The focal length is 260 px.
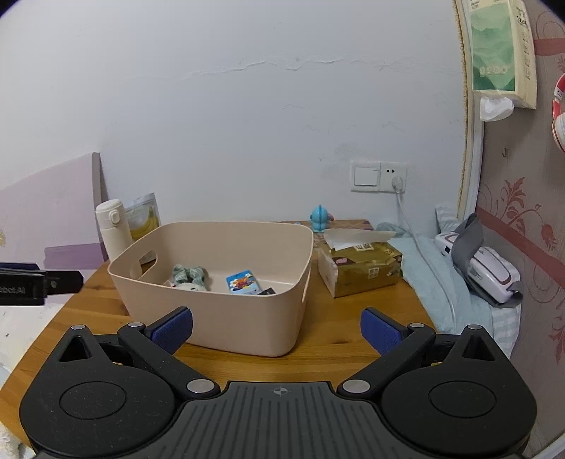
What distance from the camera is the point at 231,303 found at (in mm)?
274

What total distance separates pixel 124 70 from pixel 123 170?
0.324 meters

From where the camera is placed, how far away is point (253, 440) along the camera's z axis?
4.1 cm

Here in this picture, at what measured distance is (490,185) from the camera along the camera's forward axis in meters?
0.569

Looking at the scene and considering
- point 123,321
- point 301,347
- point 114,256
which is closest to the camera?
point 301,347

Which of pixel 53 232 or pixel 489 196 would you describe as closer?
pixel 489 196

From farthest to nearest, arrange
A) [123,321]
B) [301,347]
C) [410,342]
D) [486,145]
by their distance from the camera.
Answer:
[486,145]
[123,321]
[301,347]
[410,342]

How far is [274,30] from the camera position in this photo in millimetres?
520

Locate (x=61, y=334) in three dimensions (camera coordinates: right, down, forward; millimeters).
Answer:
(-411, 162, 350)

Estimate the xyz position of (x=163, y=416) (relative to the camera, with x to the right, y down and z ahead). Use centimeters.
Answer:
(-2.4, 3.5, 4.4)

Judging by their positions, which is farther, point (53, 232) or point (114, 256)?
point (53, 232)

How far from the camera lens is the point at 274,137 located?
66.0 cm

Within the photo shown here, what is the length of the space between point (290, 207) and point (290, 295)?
50.0 cm

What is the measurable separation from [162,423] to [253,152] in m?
0.705

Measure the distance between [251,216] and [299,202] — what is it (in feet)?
0.475

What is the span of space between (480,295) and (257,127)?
67.9cm

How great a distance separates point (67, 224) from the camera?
2.248ft

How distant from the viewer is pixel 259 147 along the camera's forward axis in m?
0.673

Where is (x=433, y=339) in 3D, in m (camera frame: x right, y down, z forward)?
(0.055, 0.032, 0.079)

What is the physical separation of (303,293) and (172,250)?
0.955 feet

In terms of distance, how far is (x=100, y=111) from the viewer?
0.604 m

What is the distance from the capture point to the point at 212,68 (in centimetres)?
57.0
